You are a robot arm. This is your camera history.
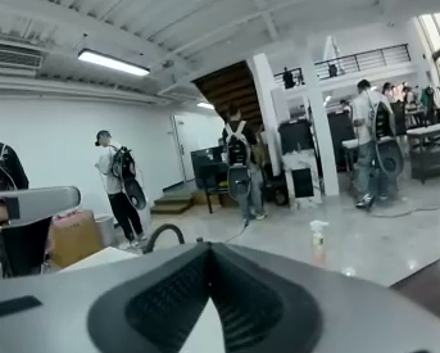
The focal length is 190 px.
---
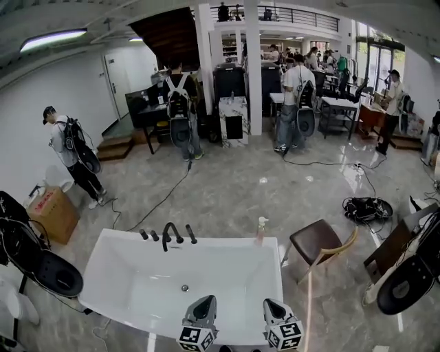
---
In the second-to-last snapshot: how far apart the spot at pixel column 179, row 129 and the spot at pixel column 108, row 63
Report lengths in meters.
3.19
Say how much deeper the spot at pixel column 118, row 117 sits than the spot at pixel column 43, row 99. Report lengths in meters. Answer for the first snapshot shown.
1.34
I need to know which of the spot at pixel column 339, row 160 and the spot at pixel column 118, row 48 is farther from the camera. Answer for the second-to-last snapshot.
spot at pixel column 339, row 160
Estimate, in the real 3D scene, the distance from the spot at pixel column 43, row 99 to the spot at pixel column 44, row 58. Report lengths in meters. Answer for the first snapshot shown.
0.72
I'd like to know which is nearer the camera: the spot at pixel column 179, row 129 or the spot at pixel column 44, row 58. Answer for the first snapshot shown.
spot at pixel column 44, row 58
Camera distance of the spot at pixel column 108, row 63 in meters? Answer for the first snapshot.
2.08
